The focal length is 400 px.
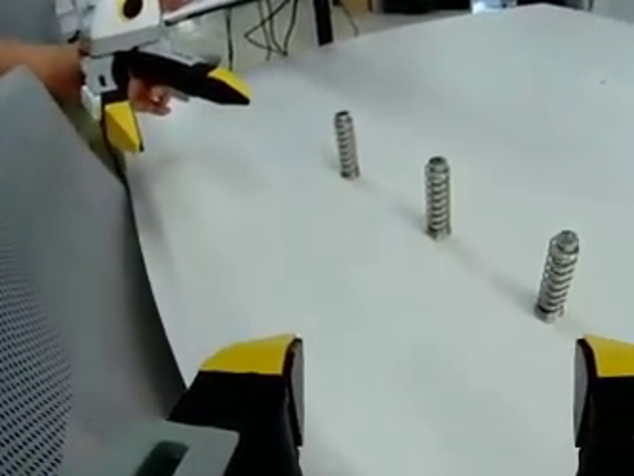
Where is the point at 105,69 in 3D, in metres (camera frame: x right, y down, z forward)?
(-0.201, -0.136, 0.307)

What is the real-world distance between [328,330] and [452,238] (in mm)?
107

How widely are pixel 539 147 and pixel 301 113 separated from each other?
28.5cm

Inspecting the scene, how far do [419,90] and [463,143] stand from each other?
16.0 cm

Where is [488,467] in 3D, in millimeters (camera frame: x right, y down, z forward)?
(66, 106, 147)

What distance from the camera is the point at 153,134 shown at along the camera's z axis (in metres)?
0.519

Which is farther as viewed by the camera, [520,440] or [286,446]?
[520,440]

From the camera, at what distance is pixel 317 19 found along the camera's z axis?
0.818 m

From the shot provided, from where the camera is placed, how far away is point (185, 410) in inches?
3.19

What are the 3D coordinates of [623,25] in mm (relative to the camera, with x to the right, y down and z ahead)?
(799, -557, 731)

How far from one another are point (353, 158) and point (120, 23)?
0.836ft

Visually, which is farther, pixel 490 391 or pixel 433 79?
pixel 433 79

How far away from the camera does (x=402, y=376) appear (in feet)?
0.640

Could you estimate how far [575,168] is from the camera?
29.5 centimetres

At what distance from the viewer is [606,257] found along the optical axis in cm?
21.4

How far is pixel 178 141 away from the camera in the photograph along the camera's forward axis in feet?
1.575

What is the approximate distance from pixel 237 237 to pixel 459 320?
0.177m

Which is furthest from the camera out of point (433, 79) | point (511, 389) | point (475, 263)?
point (433, 79)

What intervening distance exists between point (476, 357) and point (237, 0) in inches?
24.33

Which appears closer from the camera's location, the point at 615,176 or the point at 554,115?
the point at 615,176

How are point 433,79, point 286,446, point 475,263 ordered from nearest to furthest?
point 286,446
point 475,263
point 433,79

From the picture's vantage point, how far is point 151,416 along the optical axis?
0.689 ft

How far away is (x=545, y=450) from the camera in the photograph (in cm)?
14.3
